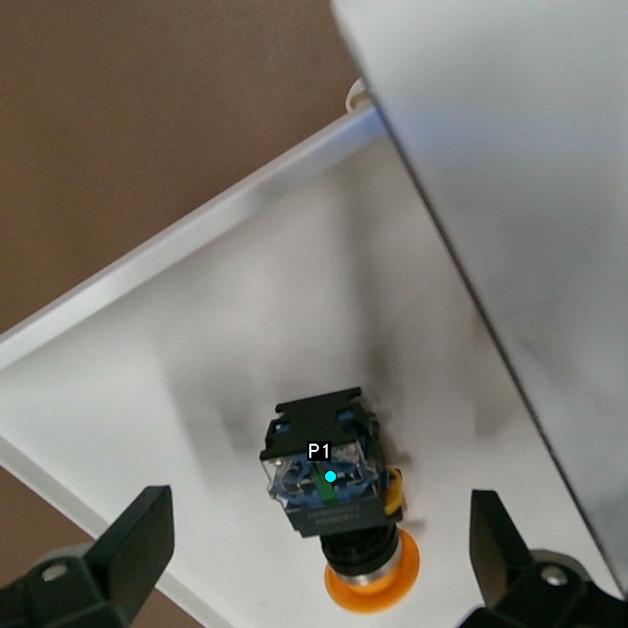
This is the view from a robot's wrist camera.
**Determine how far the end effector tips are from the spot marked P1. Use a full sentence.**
The spot marked P1 sits 0.3 in from the gripper's fingertips.

